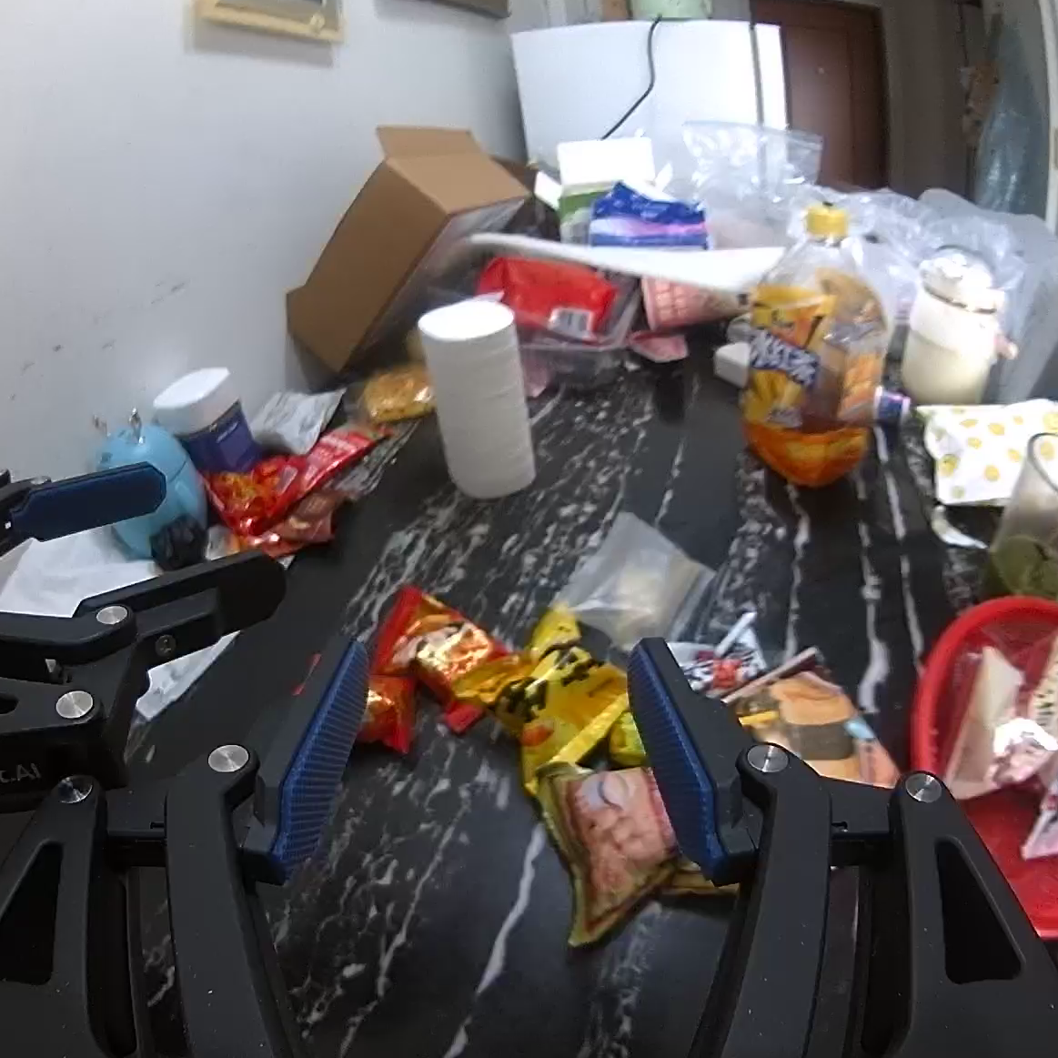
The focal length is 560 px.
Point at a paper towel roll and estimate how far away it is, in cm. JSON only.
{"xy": [471, 348], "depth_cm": 34.7}
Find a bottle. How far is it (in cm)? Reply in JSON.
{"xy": [820, 328], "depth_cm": 30.0}
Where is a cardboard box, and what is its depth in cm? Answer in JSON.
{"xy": [436, 188], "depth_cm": 45.8}
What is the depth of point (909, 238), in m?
0.554
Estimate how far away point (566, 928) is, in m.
0.182
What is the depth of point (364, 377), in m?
0.578
